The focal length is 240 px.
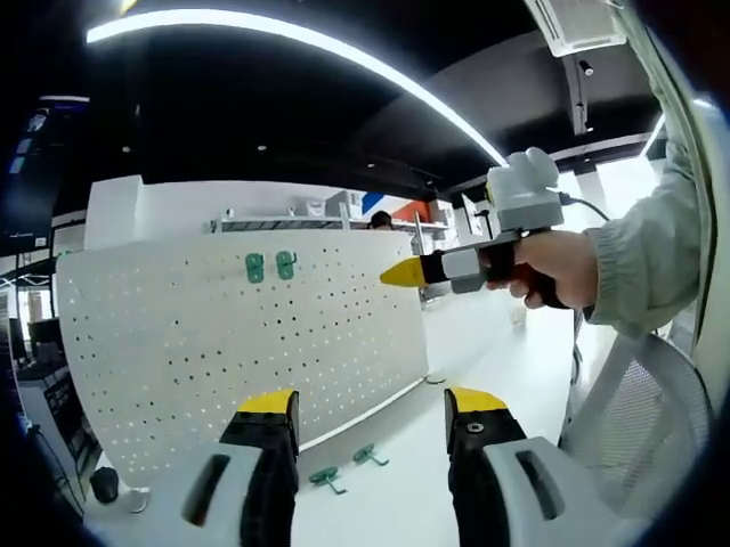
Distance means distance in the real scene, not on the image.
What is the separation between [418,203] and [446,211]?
62.5 centimetres

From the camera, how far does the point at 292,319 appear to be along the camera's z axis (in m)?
0.36

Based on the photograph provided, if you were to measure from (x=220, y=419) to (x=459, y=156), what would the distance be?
453.4 cm

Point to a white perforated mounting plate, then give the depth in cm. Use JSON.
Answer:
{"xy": [228, 343], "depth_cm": 28.7}

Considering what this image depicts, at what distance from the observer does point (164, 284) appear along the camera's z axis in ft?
0.77

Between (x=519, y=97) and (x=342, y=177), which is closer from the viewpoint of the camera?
(x=519, y=97)

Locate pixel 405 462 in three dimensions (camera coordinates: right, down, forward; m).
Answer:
(0.052, 0.266, 0.275)

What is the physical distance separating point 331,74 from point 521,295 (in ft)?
8.25

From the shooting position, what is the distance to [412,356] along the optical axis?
544 mm

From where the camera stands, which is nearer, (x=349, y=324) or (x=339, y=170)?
(x=349, y=324)

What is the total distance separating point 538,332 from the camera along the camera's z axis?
0.66 m

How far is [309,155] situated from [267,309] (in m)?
3.05

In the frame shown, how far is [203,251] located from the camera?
0.28m

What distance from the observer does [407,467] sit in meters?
0.26

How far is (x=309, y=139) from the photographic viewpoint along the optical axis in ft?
8.50

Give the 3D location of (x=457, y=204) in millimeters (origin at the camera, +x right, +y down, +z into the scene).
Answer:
(2052, -1745, 5188)

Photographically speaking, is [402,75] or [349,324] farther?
[402,75]

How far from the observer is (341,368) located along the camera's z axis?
0.41m
